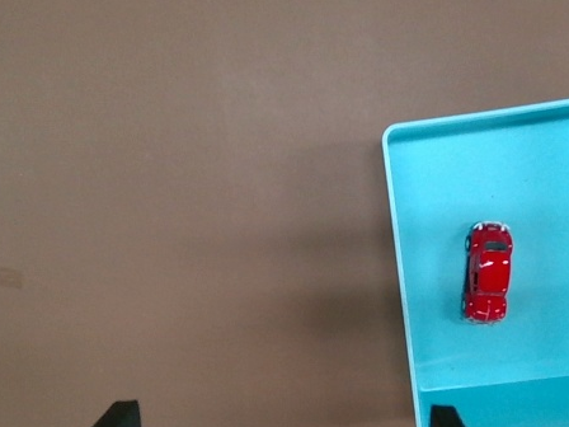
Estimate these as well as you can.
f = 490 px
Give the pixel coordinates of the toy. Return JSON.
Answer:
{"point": [485, 273]}
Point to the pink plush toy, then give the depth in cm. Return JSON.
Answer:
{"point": null, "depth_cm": null}
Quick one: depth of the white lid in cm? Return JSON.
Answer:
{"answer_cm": null}
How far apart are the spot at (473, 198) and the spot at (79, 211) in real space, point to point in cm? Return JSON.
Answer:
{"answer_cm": 44.8}
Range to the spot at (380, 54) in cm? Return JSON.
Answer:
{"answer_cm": 52.3}
